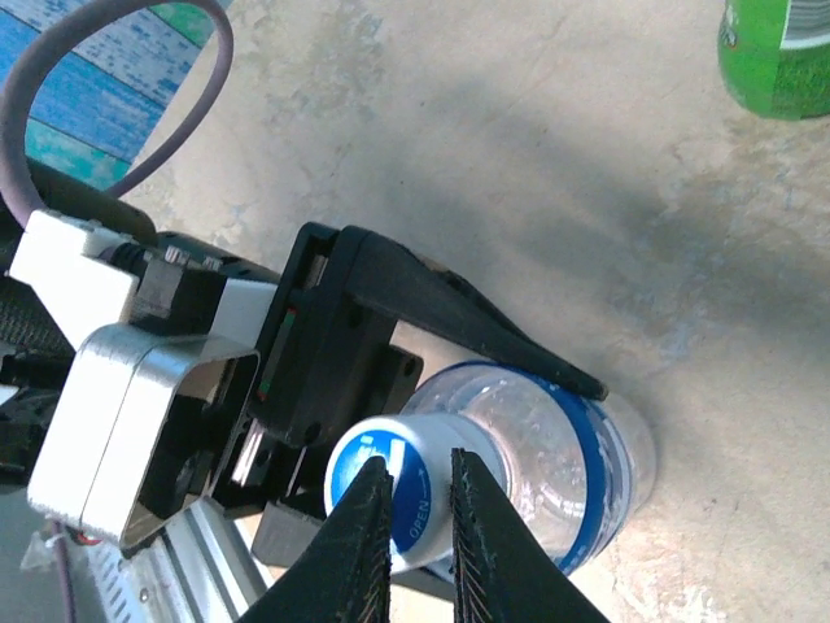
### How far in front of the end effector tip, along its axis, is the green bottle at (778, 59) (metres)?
About 0.144 metres

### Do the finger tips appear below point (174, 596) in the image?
No

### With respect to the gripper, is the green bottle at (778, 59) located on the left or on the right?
Right

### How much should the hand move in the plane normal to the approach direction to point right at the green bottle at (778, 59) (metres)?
Right by 0.134 metres and up by 0.068 metres

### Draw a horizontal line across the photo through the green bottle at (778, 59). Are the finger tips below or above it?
Below

